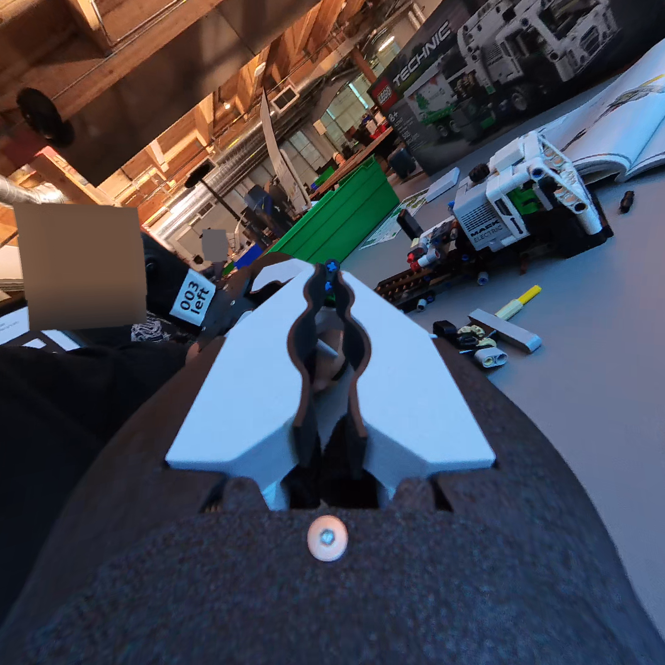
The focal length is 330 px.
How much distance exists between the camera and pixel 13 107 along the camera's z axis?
301.1cm

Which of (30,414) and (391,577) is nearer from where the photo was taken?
(391,577)

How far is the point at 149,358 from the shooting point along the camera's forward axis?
1.311ft

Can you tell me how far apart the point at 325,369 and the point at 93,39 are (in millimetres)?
4613

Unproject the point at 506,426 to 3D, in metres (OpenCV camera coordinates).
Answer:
(0.036, 0.019, 0.072)

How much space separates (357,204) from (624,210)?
1.528ft

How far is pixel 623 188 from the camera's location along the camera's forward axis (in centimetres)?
21.5

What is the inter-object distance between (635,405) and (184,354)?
0.43 m

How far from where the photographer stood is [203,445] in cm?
6.9

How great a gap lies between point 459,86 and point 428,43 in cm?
7.3

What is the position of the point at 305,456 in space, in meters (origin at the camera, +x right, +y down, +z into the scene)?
(-0.006, 0.028, 0.080)

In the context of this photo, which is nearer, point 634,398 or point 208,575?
point 208,575

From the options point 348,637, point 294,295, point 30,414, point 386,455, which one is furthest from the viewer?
point 30,414

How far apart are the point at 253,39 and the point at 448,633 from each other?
16.824ft

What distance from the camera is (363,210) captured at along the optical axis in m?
0.62

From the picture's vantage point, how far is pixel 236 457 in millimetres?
66

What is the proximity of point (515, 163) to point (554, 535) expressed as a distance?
0.22 m

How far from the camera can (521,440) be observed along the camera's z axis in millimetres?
69

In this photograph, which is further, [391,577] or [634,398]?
[634,398]

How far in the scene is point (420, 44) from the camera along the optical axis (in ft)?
1.48

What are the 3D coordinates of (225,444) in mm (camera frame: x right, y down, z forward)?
(-22, 22, 69)

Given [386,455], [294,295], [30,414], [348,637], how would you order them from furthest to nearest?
[30,414] > [294,295] > [386,455] > [348,637]

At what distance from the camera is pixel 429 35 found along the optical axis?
0.43 metres
